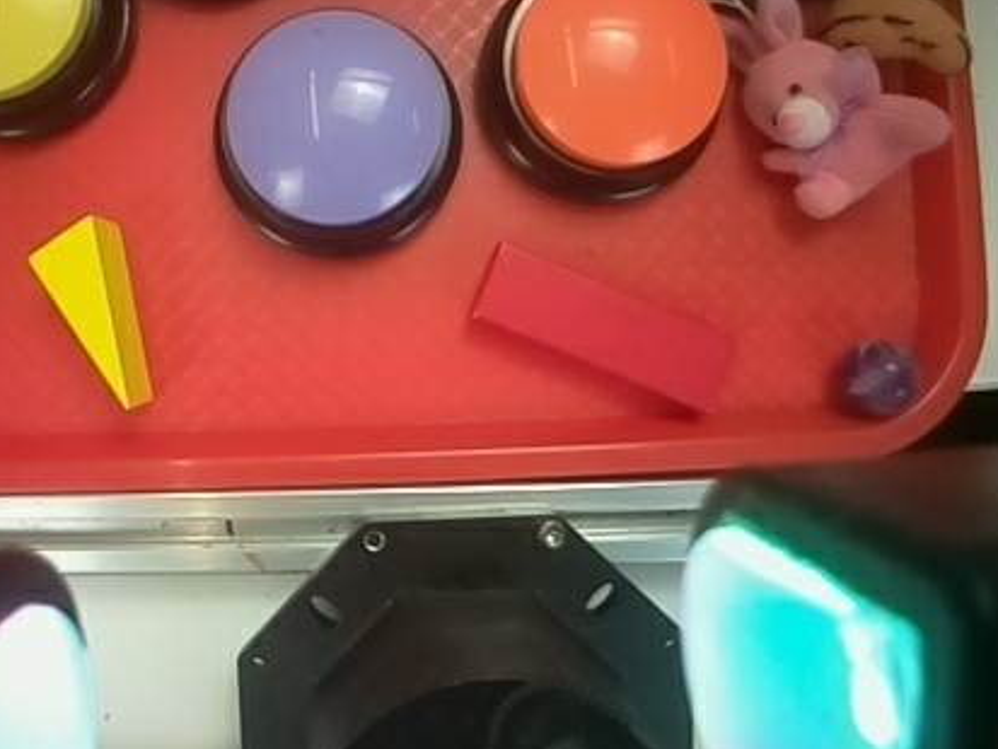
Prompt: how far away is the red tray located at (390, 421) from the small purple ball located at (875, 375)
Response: I'd say 16.3 cm.

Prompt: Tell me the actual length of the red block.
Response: 8.6 cm.

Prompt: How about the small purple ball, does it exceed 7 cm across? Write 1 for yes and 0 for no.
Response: 0

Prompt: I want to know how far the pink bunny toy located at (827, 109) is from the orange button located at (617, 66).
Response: roughly 7.2 cm

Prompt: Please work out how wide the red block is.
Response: Looks like 2.7 cm.

